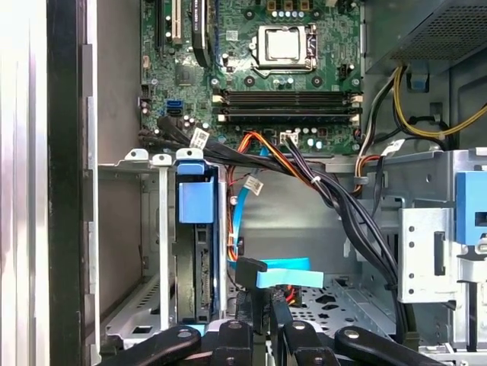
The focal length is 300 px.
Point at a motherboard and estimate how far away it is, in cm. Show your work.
Position in the image: (232, 68)
Edge pixels: (141, 77), (361, 77)
Size in the image = 361 − 141 = 220 px
Real size ≈ 24.4 cm
Distance = focal length × real size / size in the image = 300 × 24.4 / 220 = 33.3 cm
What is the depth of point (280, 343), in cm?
11.2
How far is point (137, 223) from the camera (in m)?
0.327
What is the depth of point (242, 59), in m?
0.333
